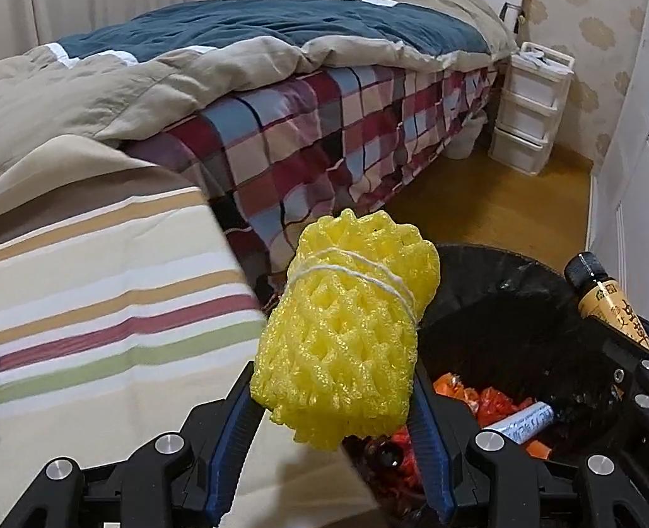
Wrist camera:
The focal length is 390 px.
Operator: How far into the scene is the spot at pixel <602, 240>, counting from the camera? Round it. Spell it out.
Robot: ninety-six centimetres
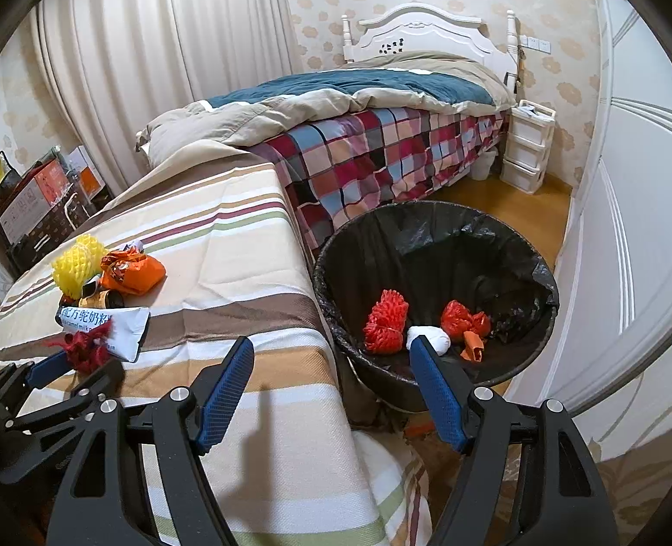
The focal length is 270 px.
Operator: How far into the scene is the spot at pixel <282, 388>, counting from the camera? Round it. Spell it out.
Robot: twelve centimetres
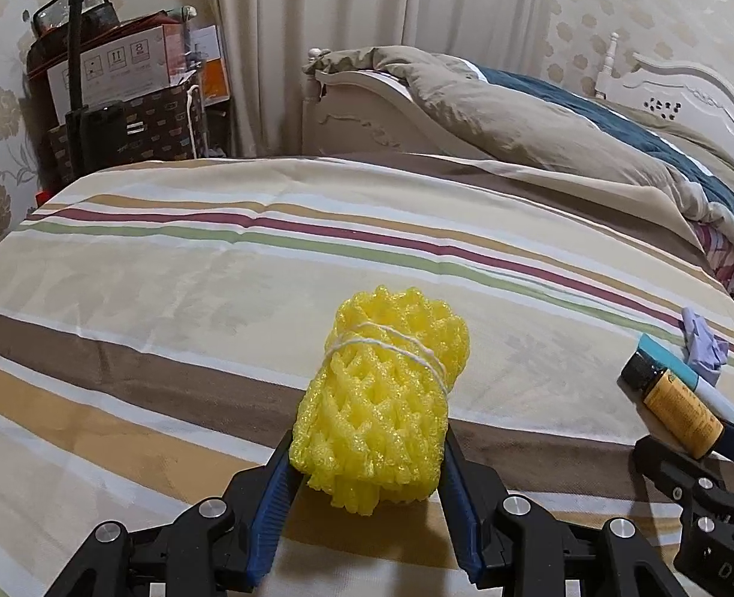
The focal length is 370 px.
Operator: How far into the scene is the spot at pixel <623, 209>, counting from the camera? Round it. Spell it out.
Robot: thirty-one centimetres
